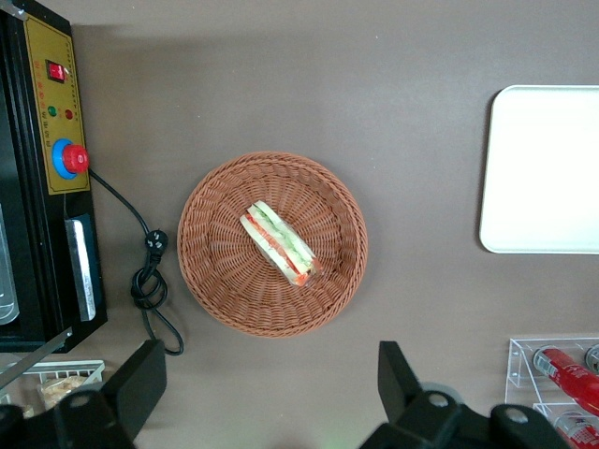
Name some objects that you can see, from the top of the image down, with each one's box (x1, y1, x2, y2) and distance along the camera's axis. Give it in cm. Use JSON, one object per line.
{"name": "black oven", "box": [0, 0, 107, 352], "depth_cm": 50.0}
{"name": "white tray", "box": [480, 85, 599, 253], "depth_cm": 58.8}
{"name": "brown wicker basket", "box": [178, 152, 368, 338], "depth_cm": 60.7}
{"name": "wrapped sandwich", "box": [241, 201, 322, 286], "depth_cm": 52.1}
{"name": "clear plastic bin", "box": [504, 337, 599, 425], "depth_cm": 65.0}
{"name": "red bottle", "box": [533, 347, 599, 416], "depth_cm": 55.4}
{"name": "white plastic basket", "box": [0, 360, 105, 404], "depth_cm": 64.8}

